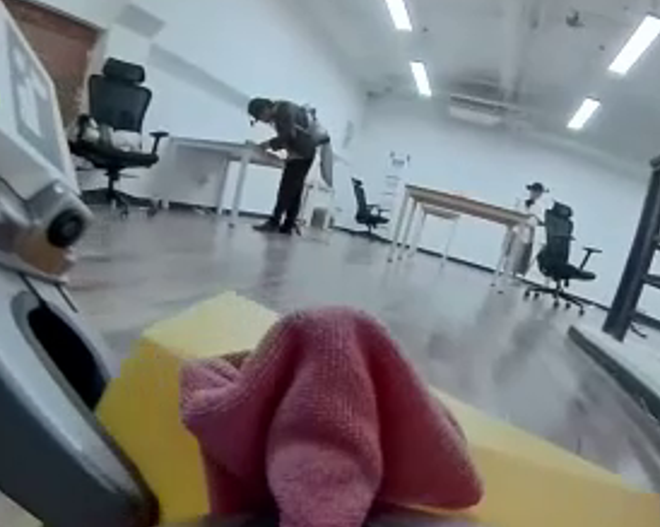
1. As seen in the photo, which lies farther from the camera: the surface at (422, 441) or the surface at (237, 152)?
surface at (237, 152)
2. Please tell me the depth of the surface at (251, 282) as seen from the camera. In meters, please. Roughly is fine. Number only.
1.2
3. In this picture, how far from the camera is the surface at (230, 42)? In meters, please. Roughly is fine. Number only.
3.6
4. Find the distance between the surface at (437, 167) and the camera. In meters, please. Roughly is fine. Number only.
5.8
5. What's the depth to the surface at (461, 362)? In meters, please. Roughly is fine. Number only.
0.9
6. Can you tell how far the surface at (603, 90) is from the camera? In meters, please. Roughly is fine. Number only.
4.6
